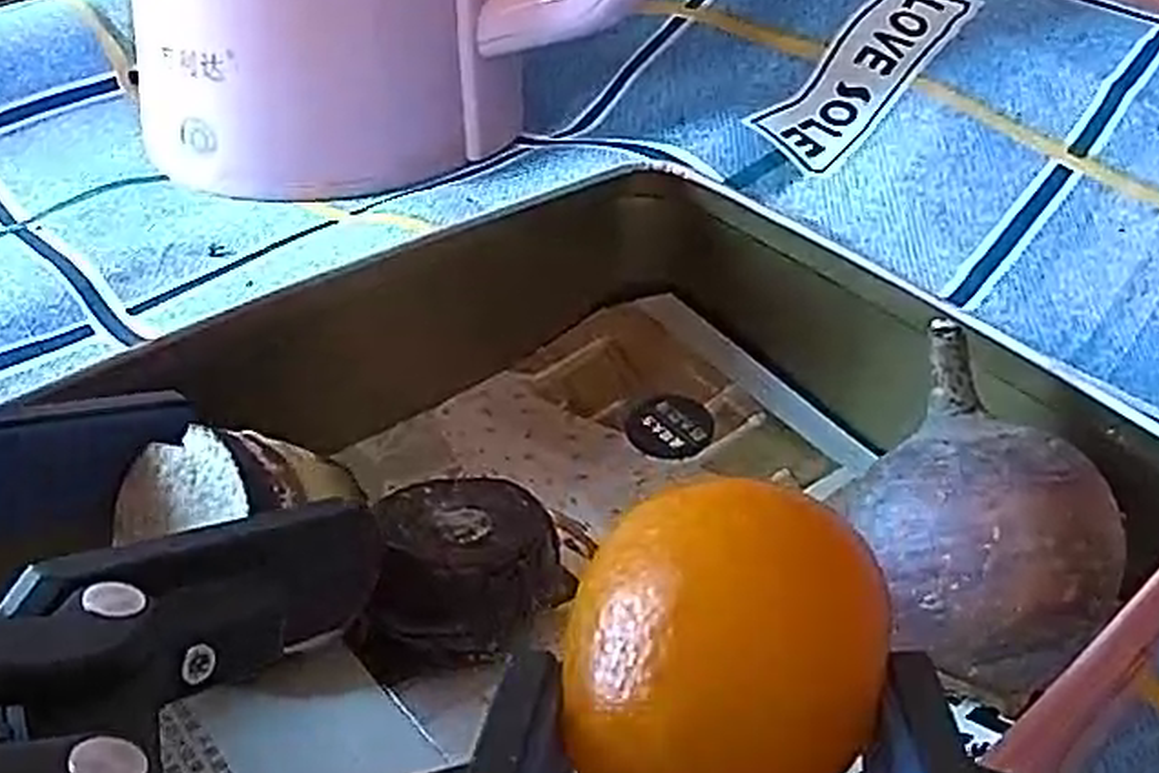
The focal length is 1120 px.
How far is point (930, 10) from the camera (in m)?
0.369
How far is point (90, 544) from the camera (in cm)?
15.3
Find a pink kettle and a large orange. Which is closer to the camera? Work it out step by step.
Pink kettle: at (345, 13), depth ≈ 30.9 cm
Large orange: at (729, 615), depth ≈ 10.7 cm
Compare the depths: 10.7 < 30.9
Closer to the camera: large orange
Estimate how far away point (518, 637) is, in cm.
18.6
